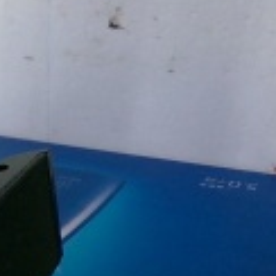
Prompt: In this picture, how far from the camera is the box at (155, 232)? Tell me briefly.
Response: The scene depth at the box at (155, 232) is 21.6 cm.

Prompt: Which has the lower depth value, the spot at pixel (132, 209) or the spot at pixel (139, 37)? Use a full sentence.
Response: Weighing the spot at pixel (132, 209) against the spot at pixel (139, 37) for camera distance, the nearer is the spot at pixel (132, 209).

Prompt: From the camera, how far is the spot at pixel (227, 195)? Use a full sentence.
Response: The camera sees the spot at pixel (227, 195) at a depth of 26.0 cm.

